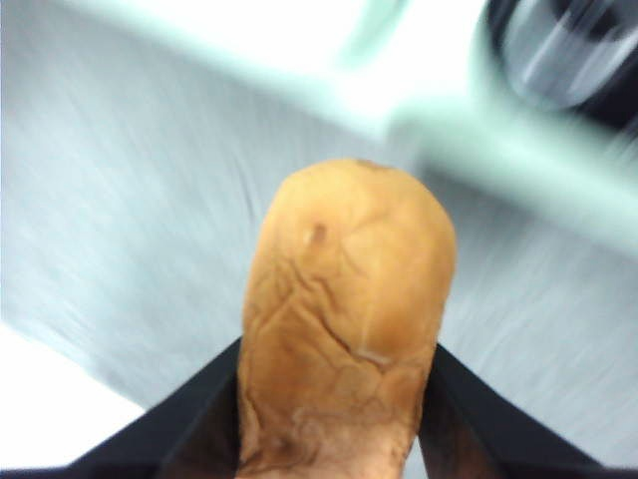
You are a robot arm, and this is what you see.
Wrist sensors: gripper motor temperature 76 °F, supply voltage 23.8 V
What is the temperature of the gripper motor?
76 °F
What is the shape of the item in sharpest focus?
Elongated with a rounded end
Kindly provide the distance between the spot at column 195, row 309 and the potato at column 344, row 323.
approx. 0.188 m
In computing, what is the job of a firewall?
A firewall monitors network traffic and blocks connections that its rules don't allow.
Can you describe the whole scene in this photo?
A wrinkled, orange-brown object is in focus at the bottom centre, with black gripper fingers on either side of it. Behind it is a blurry grey surface, with pale white and greenish shapes along the top and a dark, shiny item in the top right corner. A bright white area fills the lower left.
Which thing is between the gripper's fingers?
A wrinkled, orange-brown object is between the gripper's fingers.
